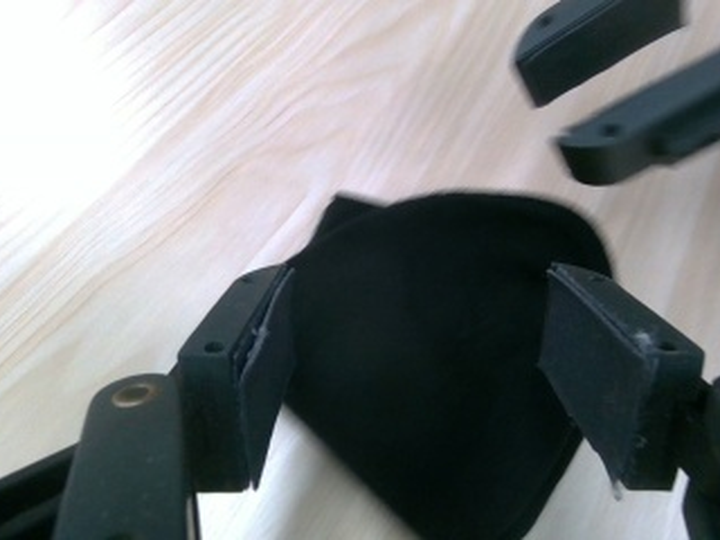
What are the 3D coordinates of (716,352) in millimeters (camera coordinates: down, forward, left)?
(26, 152, -114)

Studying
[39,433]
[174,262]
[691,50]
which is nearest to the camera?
[39,433]

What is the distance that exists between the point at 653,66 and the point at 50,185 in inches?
9.70

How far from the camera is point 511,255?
157mm

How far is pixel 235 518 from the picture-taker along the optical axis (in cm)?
13.0

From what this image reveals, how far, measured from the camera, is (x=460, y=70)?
0.664 feet

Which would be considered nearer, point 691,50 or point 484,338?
point 484,338

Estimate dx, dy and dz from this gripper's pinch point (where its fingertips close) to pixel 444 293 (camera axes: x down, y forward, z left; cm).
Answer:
(0.0, 3.9, -1.4)

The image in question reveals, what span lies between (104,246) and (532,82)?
0.141m

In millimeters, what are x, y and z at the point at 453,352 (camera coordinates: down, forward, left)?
(24, 142, -27)

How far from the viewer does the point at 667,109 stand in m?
0.102

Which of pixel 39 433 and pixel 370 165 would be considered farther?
pixel 370 165

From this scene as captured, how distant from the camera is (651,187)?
0.179m

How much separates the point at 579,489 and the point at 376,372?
2.43 inches

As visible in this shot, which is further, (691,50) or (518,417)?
(691,50)

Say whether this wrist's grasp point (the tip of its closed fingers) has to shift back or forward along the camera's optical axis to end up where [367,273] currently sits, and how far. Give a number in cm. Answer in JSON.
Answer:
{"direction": "forward", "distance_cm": 4.3}

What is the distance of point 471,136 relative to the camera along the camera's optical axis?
187 mm

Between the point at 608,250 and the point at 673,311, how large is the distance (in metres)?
0.028

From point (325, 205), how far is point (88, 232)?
0.080 metres

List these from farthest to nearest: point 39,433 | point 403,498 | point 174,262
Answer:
1. point 174,262
2. point 39,433
3. point 403,498

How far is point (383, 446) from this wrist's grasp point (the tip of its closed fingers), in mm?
41

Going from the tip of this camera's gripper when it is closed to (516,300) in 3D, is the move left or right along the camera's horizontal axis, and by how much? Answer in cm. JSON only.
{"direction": "right", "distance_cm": 3.6}

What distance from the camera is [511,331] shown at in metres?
0.145

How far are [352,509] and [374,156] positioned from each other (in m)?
0.119

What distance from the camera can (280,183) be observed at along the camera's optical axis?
0.577 feet

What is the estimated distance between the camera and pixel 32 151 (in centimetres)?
18.0

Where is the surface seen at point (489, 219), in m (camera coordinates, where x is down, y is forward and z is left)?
(-0.017, 0.159, -0.043)
